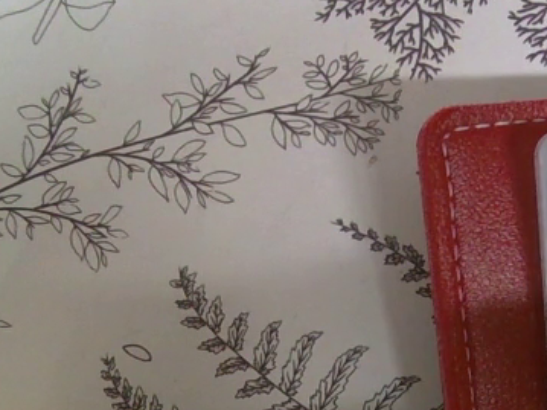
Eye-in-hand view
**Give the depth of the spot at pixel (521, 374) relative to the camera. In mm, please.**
Roughly 84 mm

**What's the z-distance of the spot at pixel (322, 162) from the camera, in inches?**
Roughly 4.0 in

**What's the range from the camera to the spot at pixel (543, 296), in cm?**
Roughly 8.3 cm

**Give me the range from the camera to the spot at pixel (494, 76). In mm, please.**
Roughly 99 mm

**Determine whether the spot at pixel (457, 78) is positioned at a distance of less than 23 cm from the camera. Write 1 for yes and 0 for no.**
1

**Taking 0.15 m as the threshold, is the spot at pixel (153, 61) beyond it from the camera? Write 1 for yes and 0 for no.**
0

